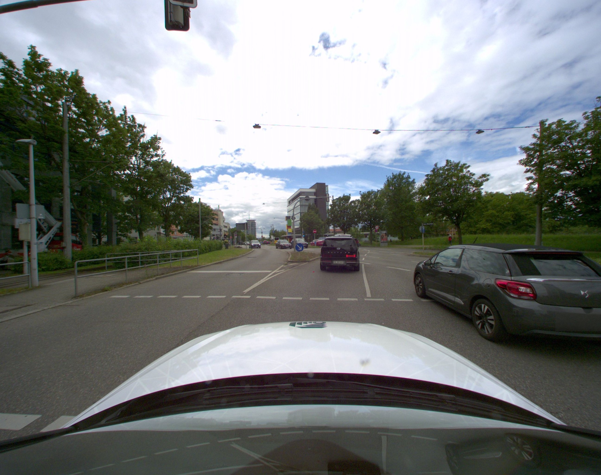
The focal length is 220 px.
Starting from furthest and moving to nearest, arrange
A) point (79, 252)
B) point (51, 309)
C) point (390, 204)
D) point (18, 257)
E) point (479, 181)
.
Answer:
point (390, 204) > point (479, 181) > point (79, 252) > point (18, 257) > point (51, 309)

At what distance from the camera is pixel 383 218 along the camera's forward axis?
37123 mm

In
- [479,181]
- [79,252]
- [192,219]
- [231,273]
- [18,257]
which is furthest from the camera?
[192,219]

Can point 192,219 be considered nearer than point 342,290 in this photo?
No

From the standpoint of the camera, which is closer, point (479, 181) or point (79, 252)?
point (79, 252)

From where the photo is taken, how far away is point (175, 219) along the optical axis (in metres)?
33.9

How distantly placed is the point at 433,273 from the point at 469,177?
79.5ft

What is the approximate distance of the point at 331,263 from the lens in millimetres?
9849

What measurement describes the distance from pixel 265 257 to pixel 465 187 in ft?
72.8

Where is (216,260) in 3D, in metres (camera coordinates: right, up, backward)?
(-6.46, -1.73, -16.40)

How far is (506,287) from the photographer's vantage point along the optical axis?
122 inches

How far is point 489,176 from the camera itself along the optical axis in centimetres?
2251

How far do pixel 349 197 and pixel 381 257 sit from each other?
89.4 feet

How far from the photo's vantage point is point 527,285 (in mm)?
2913

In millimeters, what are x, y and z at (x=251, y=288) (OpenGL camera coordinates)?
(-1729, -1674, -7305)

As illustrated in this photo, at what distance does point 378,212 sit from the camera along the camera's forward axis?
117 ft

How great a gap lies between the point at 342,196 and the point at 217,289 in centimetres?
4090

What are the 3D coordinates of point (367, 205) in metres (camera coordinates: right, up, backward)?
(10.09, 4.95, -36.32)

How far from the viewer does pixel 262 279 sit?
8995 mm

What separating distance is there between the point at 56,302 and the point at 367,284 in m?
9.09

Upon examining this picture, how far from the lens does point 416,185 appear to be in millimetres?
42282

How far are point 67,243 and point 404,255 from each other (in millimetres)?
24829

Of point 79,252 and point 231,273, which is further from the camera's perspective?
point 79,252
